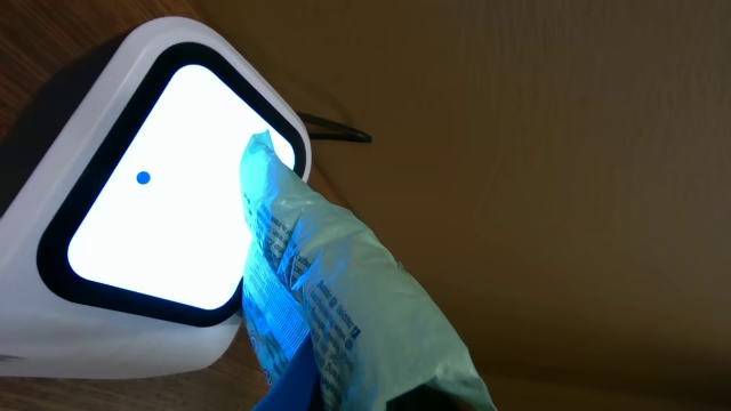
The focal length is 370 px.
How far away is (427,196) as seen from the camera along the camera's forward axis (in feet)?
1.066

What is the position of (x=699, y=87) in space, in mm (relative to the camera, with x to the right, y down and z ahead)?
(170, -59, 185)

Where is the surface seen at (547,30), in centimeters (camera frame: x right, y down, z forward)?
(9.3, -8.7, 18.3)

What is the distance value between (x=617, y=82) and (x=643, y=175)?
8.0 centimetres

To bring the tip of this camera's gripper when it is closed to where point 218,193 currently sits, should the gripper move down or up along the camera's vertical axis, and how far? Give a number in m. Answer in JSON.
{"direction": "up", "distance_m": 0.039}

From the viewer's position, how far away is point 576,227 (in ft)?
0.991

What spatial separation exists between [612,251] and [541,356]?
32.1 centimetres

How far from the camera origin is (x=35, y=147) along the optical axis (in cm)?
10.3

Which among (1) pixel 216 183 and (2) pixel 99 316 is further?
(1) pixel 216 183

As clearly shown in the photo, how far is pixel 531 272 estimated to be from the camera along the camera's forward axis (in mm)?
378

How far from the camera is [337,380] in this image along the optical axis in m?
0.068

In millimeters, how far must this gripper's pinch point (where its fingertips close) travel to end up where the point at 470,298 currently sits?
414

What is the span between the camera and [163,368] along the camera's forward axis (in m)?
0.135

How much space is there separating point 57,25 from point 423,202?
26.7cm

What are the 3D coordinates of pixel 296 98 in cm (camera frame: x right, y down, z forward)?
(-4.8, -7.8, 27.3)

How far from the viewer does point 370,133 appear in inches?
10.99

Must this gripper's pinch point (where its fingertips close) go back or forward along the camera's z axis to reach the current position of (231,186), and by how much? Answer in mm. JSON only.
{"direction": "forward", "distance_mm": 43}

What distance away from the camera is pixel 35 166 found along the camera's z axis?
0.096 meters

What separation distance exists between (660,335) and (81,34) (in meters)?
0.563

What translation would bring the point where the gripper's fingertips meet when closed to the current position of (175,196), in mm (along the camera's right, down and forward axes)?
(-61, -37, 26)

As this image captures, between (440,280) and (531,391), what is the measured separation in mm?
402

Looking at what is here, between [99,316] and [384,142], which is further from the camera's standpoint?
[384,142]

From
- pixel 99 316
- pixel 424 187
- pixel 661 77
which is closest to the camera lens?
pixel 99 316

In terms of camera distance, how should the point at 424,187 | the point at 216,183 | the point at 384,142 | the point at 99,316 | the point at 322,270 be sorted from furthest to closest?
the point at 424,187, the point at 384,142, the point at 216,183, the point at 99,316, the point at 322,270

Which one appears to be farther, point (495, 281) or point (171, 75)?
point (495, 281)

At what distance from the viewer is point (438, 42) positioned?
0.674 ft

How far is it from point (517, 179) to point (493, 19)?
127 mm
